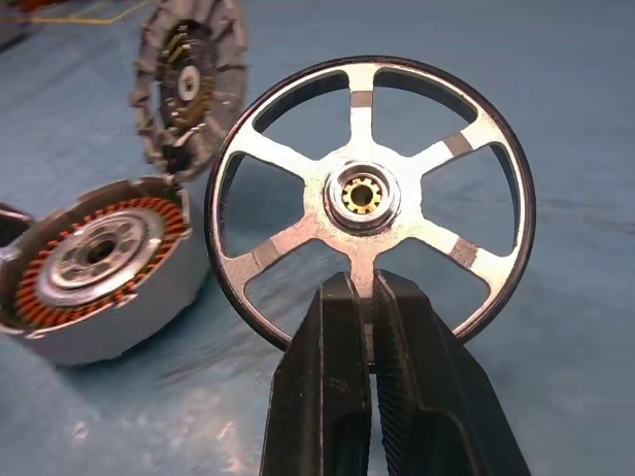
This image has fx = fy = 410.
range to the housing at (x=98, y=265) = 0.185 metres
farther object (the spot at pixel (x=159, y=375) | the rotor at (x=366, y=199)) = The spot at pixel (x=159, y=375)
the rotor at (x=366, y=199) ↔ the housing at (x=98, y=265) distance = 0.142 metres
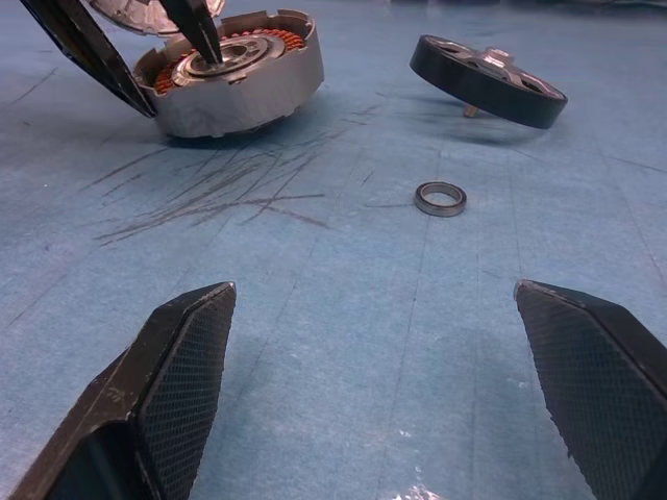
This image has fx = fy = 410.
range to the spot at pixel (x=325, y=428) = 0.099 metres
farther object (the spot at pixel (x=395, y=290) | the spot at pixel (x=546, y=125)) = The spot at pixel (x=546, y=125)
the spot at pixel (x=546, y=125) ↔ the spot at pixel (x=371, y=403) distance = 0.181 metres
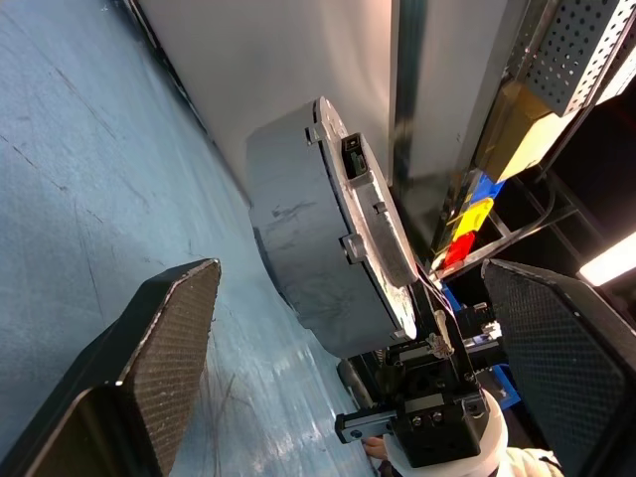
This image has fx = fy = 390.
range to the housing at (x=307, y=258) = 0.099 metres
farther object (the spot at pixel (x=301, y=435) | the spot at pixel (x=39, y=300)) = The spot at pixel (x=301, y=435)
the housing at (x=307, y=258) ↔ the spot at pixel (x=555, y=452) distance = 0.065 metres
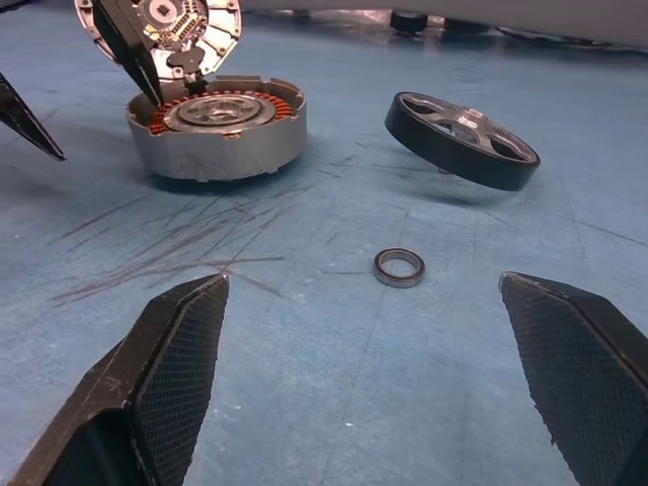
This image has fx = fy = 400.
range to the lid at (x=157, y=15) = 0.246 metres
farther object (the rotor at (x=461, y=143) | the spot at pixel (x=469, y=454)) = The rotor at (x=461, y=143)
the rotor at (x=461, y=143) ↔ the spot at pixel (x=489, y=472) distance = 0.138 metres
